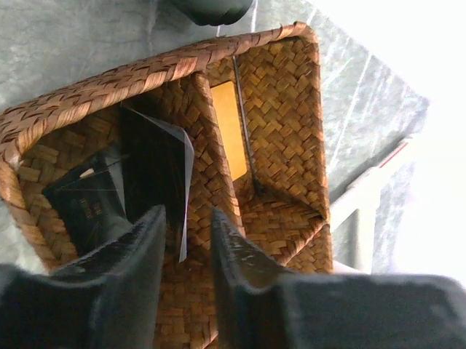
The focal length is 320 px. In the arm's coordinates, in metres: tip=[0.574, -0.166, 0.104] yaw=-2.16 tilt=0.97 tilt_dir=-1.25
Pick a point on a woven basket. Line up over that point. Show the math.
Woven basket: pixel (52, 126)
Going straight down, the gripper lands at: (110, 186)
Gap right in the picture ≈ -0.056 m
Gap up in the picture ≈ 0.041 m
Picture right, in the arm's axes = (cos(yaw), sin(yaw)) = (cos(-2.16), sin(-2.16)) = (-0.556, -0.831)
Picture up, in the arm's axes = (-sin(yaw), cos(yaw)) = (0.831, -0.556)
Move = gap right * picture right + gap up * picture up = -0.056 * (-0.556, -0.831) + 0.041 * (0.831, -0.556) = (0.065, 0.024) m
Target = tip + move = (0.574, -0.166) + (0.065, 0.024) = (0.639, -0.142) m
Distance to move = sqrt(0.065^2 + 0.024^2) = 0.069 m
Lined up to begin with (within 0.02 m)? 0.069 >= 0.02, so no
